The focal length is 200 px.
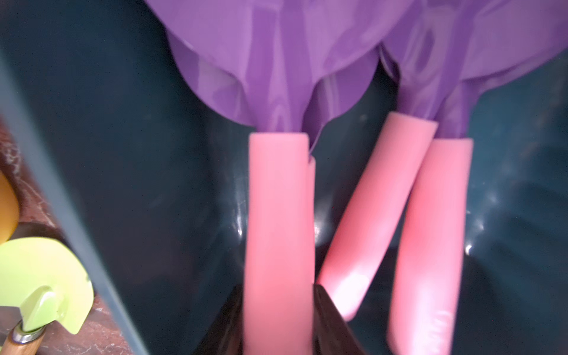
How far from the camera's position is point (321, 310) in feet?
0.242

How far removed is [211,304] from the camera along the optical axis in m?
0.098

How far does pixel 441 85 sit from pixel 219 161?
0.094 m

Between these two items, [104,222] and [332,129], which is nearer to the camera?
[104,222]

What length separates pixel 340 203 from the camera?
0.107 m

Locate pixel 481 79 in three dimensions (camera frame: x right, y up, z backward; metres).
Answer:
(0.074, 0.033, -0.072)

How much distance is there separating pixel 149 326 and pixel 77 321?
0.183 metres

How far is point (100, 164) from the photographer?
0.150 ft

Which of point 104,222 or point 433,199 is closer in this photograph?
point 104,222

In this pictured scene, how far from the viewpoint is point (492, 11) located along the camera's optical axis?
0.063m

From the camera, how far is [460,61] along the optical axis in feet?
0.220

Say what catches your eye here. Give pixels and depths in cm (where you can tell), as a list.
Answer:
- blue box (123, 160): 5.2 cm
- purple shovel (277, 215)

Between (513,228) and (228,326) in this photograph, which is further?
(513,228)

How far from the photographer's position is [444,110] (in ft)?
0.243

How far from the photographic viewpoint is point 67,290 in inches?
6.19

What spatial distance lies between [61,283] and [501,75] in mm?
286

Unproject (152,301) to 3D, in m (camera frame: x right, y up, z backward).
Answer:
(-0.040, -0.036, -0.063)

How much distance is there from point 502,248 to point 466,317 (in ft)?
0.135
